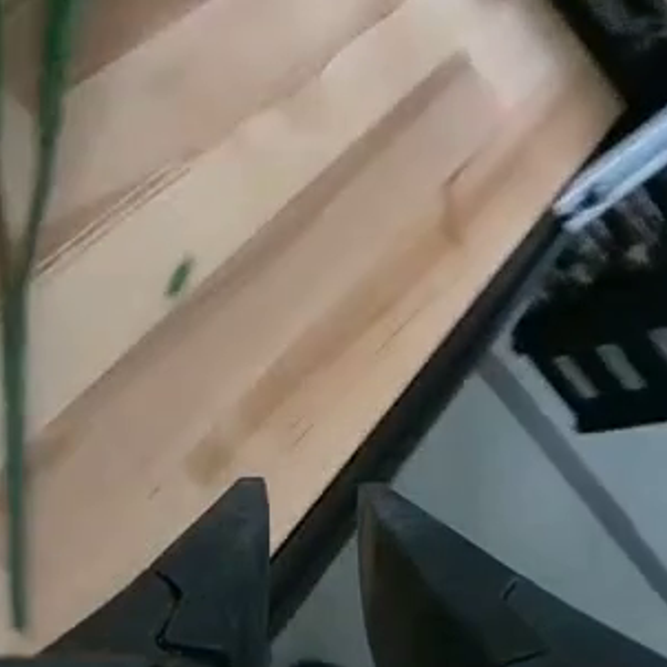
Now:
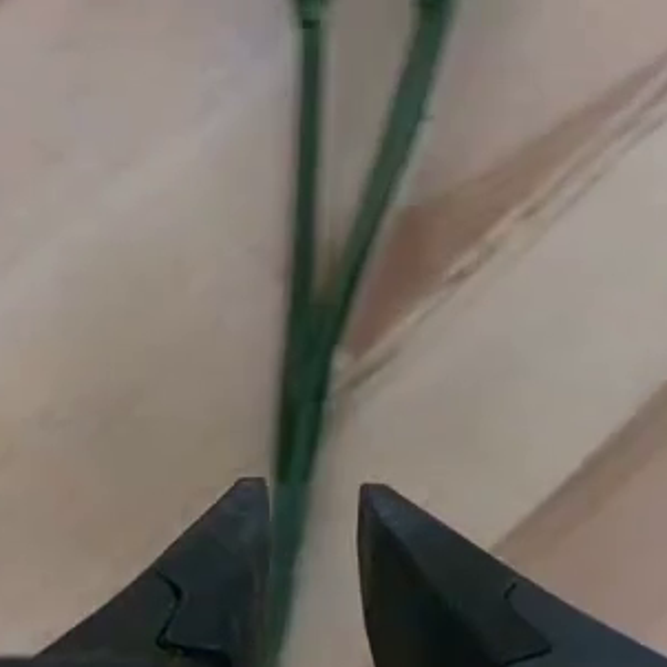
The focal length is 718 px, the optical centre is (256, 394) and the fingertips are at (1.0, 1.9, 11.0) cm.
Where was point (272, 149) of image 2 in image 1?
out of view
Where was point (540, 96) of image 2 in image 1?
[89, 186]
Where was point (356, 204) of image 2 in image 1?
[24, 221]
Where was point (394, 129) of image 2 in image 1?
[40, 188]
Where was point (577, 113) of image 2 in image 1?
[104, 197]
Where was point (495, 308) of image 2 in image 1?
[66, 282]
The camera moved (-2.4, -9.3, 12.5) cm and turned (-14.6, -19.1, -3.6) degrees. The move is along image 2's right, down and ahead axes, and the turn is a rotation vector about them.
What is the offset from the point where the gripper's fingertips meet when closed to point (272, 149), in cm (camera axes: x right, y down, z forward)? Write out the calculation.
In image 1: out of view, so can't triangulate
Depth by eye ≈ 12.1 cm
Right of the camera = (x - centre x) × depth / focal length = (272 - 256) × 12.1 / 718 = 0.3 cm
Down from the camera = (y - centre y) × depth / focal length = (149 - 394) × 12.1 / 718 = -4.1 cm
From the fingertips = (right, down, depth) - fingertips = (0.3, -4.1, 12.1) - (1.0, 1.9, 11.0) = (-0.7, -6.0, 1.1) cm
Between the fingers? no
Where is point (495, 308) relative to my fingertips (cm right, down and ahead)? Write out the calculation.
In image 1: (66, 282)
Lens distortion: small
With the camera's turn undone = (66, 282) rotated by (14.6, 19.1, 3.6) degrees = (320, 83)
Disparity in y = 83 - 308 = -225 px
Pixels from centre = 83 - 394 = -311 px
Depth = (focal length × move down - pixels from centre × move ahead) / disparity = (718 × (-9.3) - (-311) × 12.5) / (-225) = (-6677.4 - (-3887.5)) / (-225) = -2789.9 / (-225) = 12.4 cm
Right of the camera = (x - centre x) × depth / focal length = (495 - 256) × 12.4 / 718 = 4.1 cm
Down from the camera = (y - centre y) × depth / focal length = (308 - 394) × 12.4 / 718 = -1.5 cm
From the fingertips = (right, down, depth) - fingertips = (4.1, -1.5, 12.4) - (1.0, 1.9, 11.0) = (3.1, -3.4, 1.4) cm
Between the fingers? no
